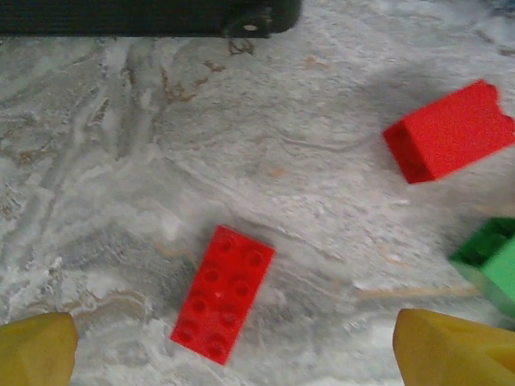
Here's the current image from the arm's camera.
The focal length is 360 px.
How wide is the red lego at (230, 276), so I know how far to open the claw?
31 mm
Measure the red lego at (230, 276) for me, longest side.
63 mm
How far is it from the black case at (230, 7) over to the red lego at (230, 276)?
126 mm
